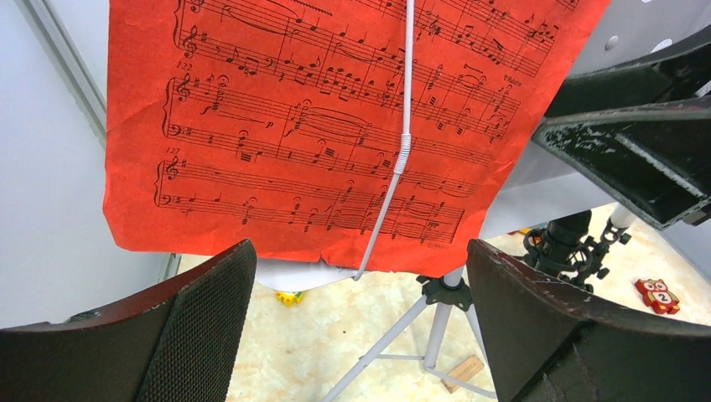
Prompt: Which direction word would mislead someone about where the silver tripod at pixel (445, 292) is relative to the red page at pixel (255, 83), left or right?
Response: Left

Prompt: A tight bounding box around the tripod leg at pixel (406, 320) must grow to also include the red page at pixel (255, 83). Which side edge has to be pushed outward, the right or left one?
Response: Left

Prompt: Advising a photographer using on-camera flash on two matching objects: which risks being overexposed, the tripod leg at pixel (406, 320) or the red page at pixel (255, 83)?
Response: The red page

Prompt: From the camera's view, which side of the silver tripod at pixel (445, 292), right or left, is farther from the gripper?
Response: Right

Prompt: Is the claim 'the silver tripod at pixel (445, 292) is nearer the camera than the red page at pixel (255, 83)' true?
Response: No

